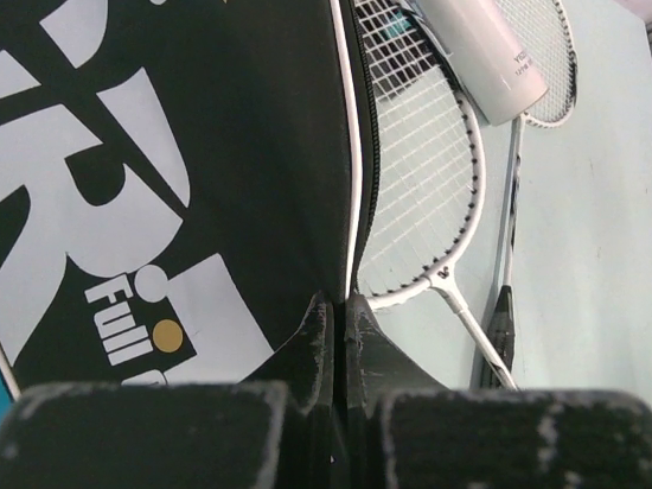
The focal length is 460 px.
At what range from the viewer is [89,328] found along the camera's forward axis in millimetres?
243

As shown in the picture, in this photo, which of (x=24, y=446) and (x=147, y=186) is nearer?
(x=24, y=446)

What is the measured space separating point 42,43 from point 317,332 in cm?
25.3

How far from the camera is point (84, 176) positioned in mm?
256

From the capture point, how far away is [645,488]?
0.030m

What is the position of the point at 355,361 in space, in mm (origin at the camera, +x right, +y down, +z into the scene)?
(6, 23, 92)

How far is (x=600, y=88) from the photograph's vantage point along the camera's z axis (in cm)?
64.7

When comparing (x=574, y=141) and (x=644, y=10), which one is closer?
(x=574, y=141)

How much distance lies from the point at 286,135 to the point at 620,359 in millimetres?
547

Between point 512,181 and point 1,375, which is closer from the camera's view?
point 1,375

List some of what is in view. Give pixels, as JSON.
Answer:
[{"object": "black bag", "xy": [180, 140]}]

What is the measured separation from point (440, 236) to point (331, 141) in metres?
0.293

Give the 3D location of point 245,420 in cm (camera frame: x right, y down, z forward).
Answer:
(-0.6, 1.3, 3.4)

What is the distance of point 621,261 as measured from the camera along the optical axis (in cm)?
58.5

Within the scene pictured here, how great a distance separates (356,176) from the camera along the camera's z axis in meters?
0.149

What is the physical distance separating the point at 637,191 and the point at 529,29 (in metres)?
0.280

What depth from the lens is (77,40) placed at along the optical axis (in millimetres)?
257

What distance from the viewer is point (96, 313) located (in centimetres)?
24.3
